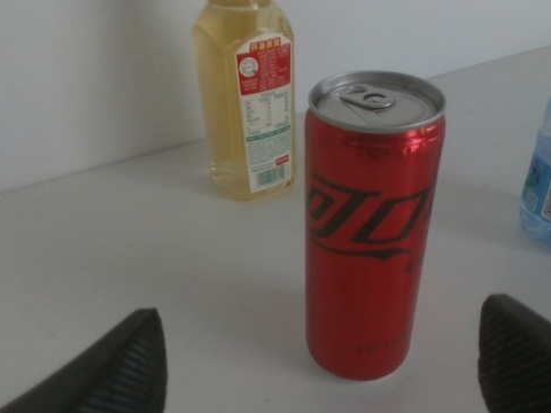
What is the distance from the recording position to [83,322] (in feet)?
1.03

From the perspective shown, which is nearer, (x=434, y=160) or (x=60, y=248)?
(x=434, y=160)

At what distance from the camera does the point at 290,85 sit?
14.64 inches

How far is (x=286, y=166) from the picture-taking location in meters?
0.41

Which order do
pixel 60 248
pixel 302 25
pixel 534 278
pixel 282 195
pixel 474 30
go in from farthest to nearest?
1. pixel 474 30
2. pixel 302 25
3. pixel 282 195
4. pixel 60 248
5. pixel 534 278

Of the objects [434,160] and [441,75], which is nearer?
[434,160]

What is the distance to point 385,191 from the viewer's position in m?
0.19

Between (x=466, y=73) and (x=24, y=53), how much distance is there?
0.47 m

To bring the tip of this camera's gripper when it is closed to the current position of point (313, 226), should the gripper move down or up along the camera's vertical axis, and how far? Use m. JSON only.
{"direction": "up", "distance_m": 0.021}

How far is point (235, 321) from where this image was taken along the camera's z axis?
0.31 m

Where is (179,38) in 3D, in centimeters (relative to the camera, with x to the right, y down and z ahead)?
(-7.9, -13.9, 44.0)

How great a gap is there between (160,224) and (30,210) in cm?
10.5

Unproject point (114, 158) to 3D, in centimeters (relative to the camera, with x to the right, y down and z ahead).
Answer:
(-14.1, -4.2, 47.0)

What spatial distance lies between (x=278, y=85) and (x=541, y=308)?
0.22 meters

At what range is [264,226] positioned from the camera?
383mm

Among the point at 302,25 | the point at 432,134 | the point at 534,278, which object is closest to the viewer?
the point at 432,134

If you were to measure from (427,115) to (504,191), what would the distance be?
253 mm

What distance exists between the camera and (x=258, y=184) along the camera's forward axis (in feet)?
1.33

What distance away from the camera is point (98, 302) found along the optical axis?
0.33 meters

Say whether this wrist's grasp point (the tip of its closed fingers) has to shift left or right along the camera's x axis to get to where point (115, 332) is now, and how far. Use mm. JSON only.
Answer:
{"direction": "left", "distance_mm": 44}

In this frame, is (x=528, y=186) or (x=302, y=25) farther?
(x=302, y=25)

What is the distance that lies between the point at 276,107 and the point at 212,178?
9.2cm

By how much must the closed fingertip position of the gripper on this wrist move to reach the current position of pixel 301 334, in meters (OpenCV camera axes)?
(0.002, 0.044, 0.179)

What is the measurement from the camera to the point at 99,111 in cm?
44.2

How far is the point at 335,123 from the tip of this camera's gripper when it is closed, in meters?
0.09

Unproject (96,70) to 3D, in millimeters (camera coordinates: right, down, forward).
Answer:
(-140, -107, 423)

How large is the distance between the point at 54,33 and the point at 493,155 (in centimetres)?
36.8
